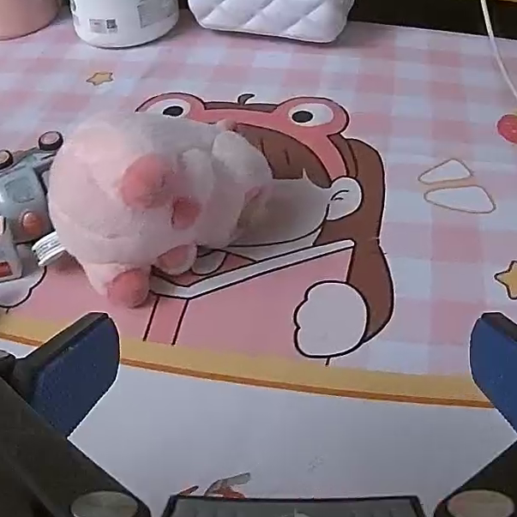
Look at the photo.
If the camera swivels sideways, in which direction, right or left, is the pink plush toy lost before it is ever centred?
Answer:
right
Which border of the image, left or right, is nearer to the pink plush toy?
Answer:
left
